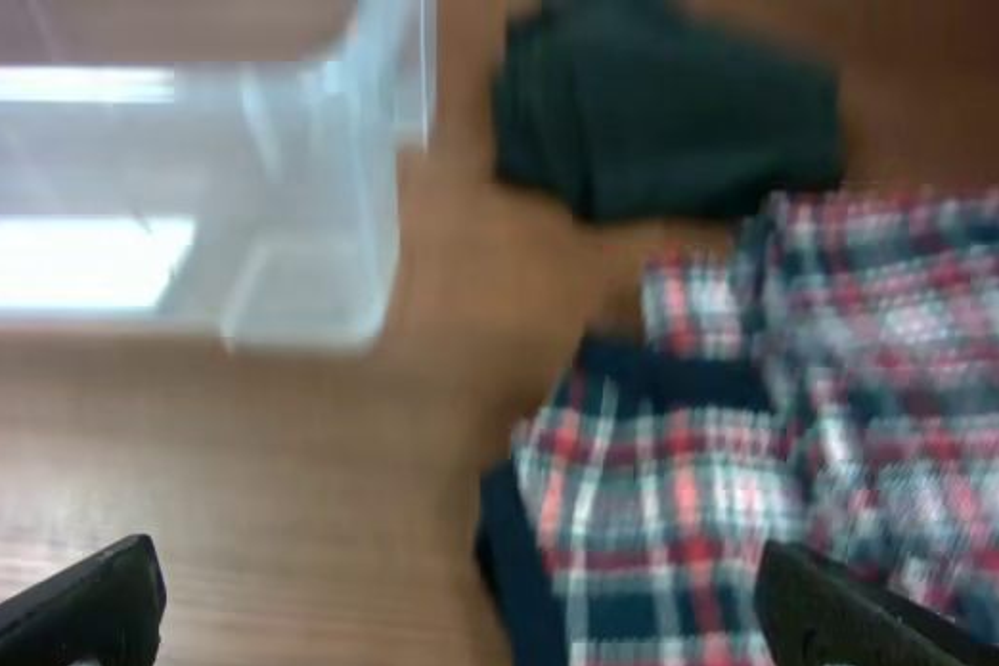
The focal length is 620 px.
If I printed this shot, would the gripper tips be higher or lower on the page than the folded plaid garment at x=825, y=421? lower
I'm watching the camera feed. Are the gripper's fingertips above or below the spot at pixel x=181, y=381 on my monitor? below
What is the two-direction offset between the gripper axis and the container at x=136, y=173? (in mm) 114 millimetres left; 37 millimetres up
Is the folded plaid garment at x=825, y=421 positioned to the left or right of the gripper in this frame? right
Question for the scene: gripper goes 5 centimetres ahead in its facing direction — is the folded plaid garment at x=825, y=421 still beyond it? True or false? true
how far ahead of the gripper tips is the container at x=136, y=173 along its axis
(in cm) 14.0 centimetres
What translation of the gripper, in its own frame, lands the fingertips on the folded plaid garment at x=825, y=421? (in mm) 117 millimetres right; 39 millimetres down; 107 millimetres forward
